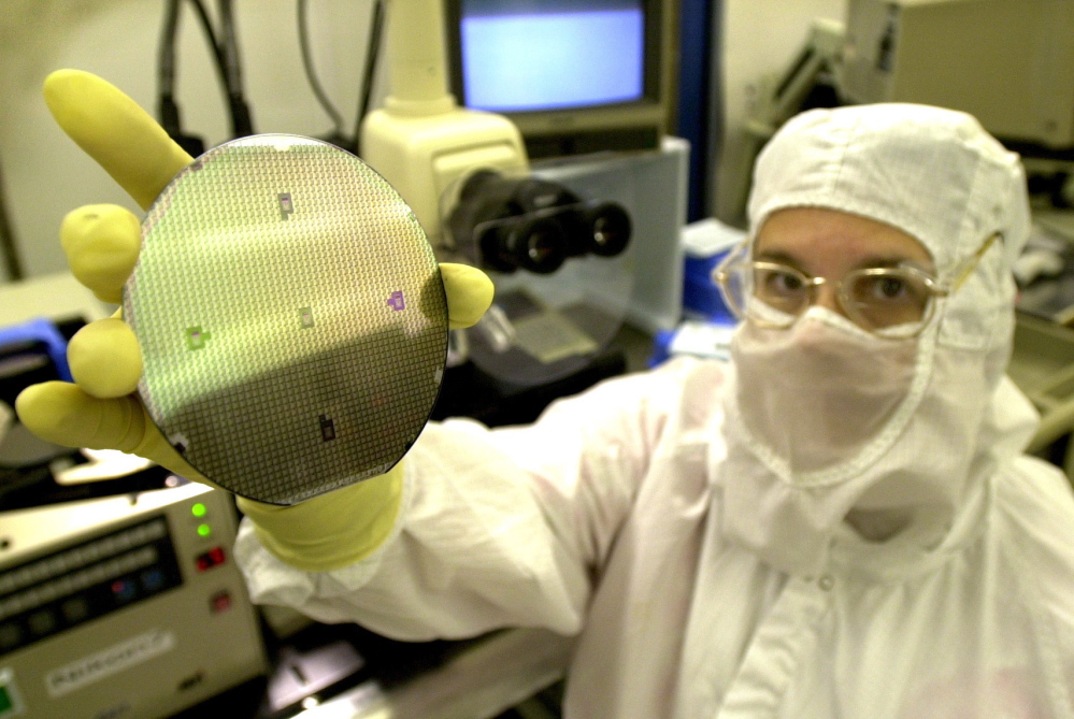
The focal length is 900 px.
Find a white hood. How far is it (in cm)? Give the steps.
Location: (951, 353)
Edges: (819, 569), (932, 108)
Apparent span = √((932 - 819)² + (569 - 108)²) = 475 px
Real span ≈ 31.3 cm
Depth = focal length · real span / apparent span = 900 · 31.3 / 475 = 59.3 cm
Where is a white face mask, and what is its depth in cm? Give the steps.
Location: (817, 388)
Edges: (738, 405), (914, 369)
Apparent span = √((914 - 738)² + (405 - 369)²) = 180 px
Real span ≈ 11.7 cm
Depth = focal length · real span / apparent span = 900 · 11.7 / 180 = 58.5 cm
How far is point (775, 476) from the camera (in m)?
0.60
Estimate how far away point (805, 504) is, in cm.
58.9
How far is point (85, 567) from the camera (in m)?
0.53
